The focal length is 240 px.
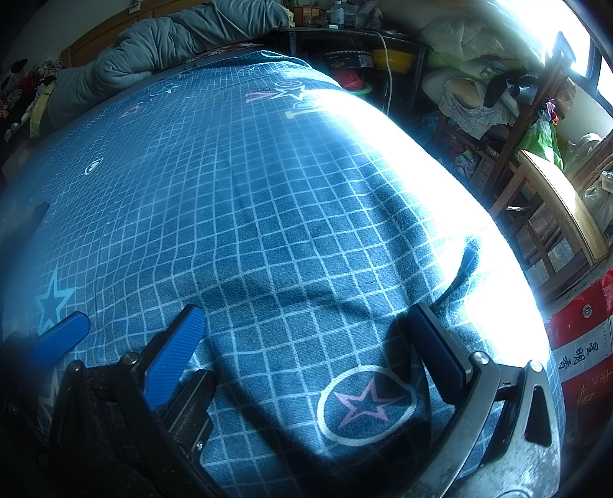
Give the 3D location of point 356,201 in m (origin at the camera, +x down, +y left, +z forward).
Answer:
(-0.028, -0.035, 0.148)

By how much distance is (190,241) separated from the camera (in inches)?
5.49

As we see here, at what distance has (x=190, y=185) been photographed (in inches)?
6.97

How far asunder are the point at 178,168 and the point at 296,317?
180mm

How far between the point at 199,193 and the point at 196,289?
3.34 inches

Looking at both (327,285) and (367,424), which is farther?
(327,285)

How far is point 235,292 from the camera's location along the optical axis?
0.383ft

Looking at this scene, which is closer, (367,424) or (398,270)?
(367,424)

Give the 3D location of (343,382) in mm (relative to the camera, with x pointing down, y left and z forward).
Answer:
(61, -19, 92)

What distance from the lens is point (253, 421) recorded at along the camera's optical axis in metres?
0.08

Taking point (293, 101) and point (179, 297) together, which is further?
point (293, 101)

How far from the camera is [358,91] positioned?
2.967ft

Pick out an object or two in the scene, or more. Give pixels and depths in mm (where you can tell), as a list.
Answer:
- red box [582,341]
- wooden chair [556,215]
- blue grid-patterned sheet [268,192]: 160 mm

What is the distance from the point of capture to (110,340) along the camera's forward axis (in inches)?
3.81

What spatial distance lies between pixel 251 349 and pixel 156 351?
0.04 metres

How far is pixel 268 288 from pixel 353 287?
4.2 cm

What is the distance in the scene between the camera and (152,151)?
9.01 inches

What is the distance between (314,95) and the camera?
0.26 meters
